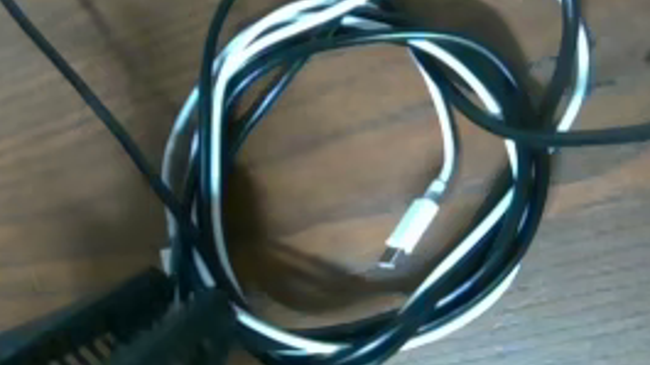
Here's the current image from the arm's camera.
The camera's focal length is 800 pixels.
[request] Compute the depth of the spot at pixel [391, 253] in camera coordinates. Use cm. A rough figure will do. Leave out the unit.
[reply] 27
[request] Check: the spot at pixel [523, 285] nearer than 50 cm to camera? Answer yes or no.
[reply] yes
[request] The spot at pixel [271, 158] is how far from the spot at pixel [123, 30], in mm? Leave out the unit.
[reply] 81
